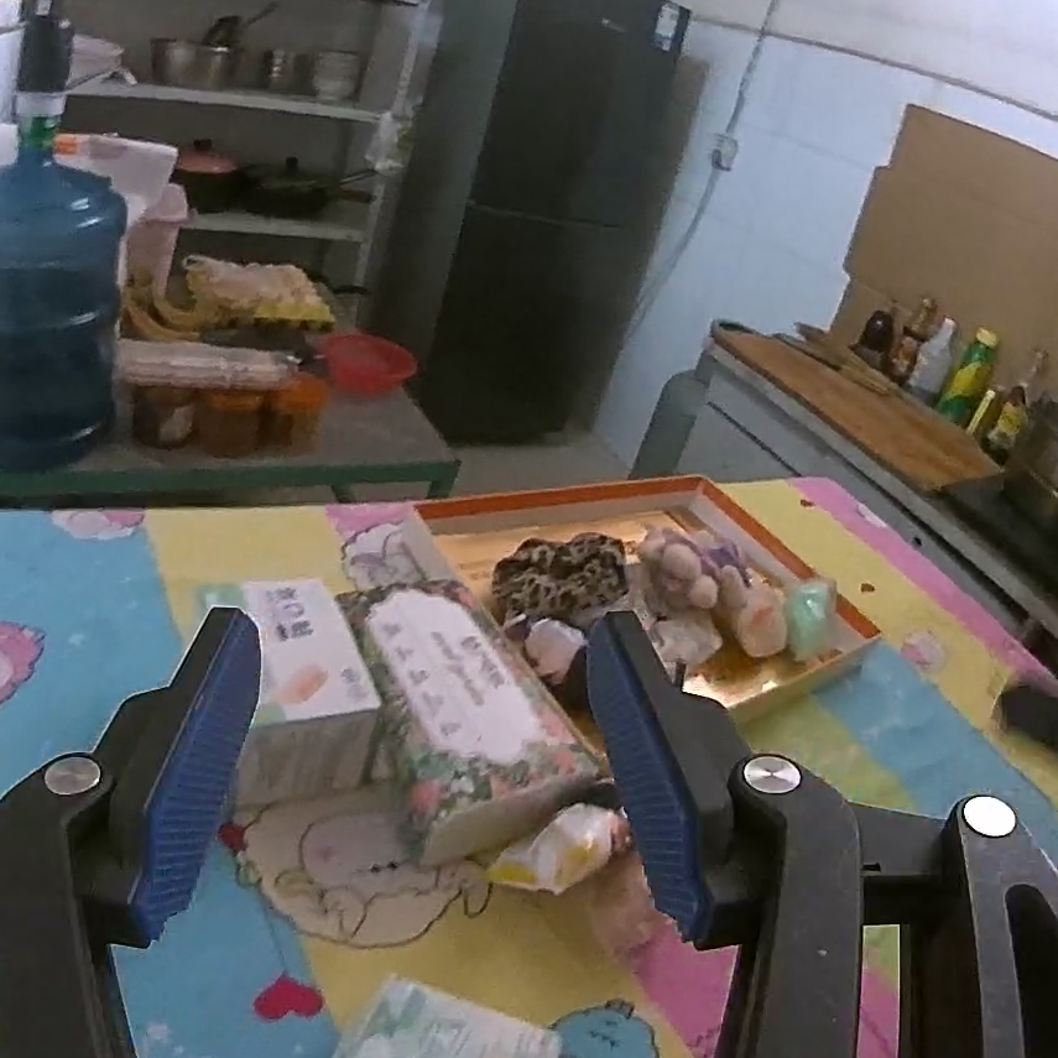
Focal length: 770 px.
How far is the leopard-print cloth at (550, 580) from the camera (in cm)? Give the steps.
Actual size ≈ 8.4 cm
Edge pixels: (493, 587), (625, 572)
Size in the image = √((625 − 493)² + (587 − 572)²) = 133 px
Distance from the camera = focal length × actual size ÷ size in the image = 770 × 8.4 ÷ 133 = 48.6 cm
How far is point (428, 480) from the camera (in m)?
1.30
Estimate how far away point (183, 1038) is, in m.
0.21
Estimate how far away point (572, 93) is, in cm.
194.4
